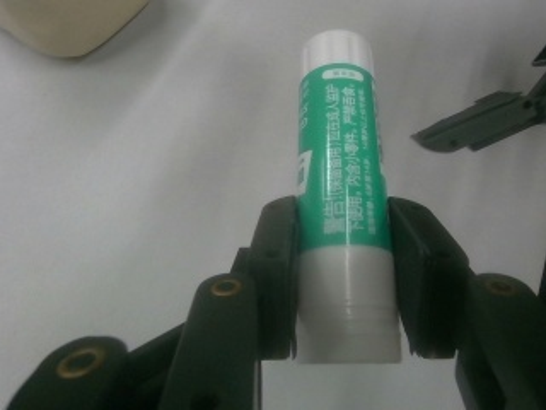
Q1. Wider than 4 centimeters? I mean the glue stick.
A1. Nope

